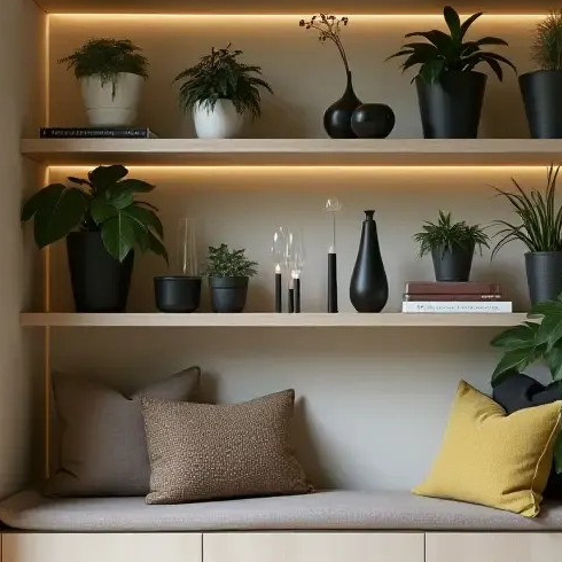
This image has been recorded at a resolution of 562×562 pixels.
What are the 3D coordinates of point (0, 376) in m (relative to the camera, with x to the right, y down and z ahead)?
(-0.79, 0.27, 3.68)

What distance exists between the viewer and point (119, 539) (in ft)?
11.9

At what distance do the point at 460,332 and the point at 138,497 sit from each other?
1.16 meters

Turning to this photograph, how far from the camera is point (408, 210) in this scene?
4198 millimetres

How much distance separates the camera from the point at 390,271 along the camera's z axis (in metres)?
4.19

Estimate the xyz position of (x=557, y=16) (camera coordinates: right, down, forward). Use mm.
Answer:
(887, -847, 4088)

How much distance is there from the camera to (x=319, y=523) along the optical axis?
3.63 metres

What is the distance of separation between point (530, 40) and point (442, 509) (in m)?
1.58

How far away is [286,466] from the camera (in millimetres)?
3886

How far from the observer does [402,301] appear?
4.17 meters

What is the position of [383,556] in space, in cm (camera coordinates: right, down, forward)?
(29, 78, 363)

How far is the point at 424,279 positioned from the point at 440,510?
85 cm

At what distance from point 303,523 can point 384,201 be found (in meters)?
1.14

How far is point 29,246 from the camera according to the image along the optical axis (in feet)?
13.2

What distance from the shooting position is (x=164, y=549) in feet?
11.9

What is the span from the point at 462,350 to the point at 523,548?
77 centimetres

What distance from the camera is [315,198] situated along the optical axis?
423cm

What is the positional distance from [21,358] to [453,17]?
5.45ft
